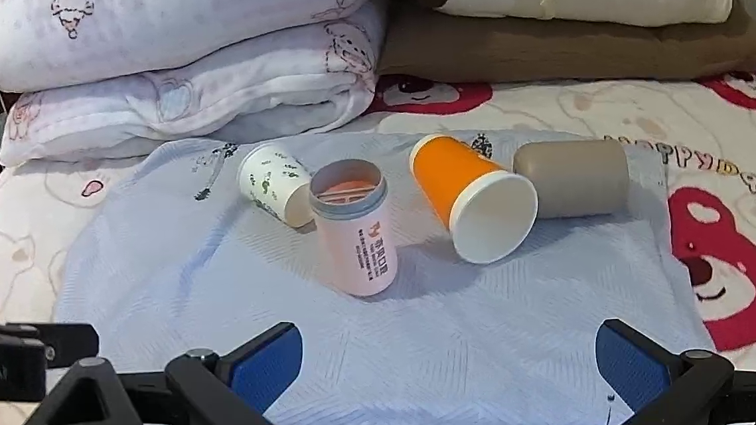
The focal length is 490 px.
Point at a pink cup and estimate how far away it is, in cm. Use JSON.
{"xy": [356, 230], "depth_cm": 37.6}
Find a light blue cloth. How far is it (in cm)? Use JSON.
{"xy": [486, 320], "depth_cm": 41.6}
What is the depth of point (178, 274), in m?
0.455
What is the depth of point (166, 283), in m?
0.446
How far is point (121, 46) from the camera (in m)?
0.529
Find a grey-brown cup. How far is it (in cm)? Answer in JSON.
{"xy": [575, 180], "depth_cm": 45.7}
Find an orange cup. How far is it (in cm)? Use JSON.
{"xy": [469, 197], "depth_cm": 41.7}
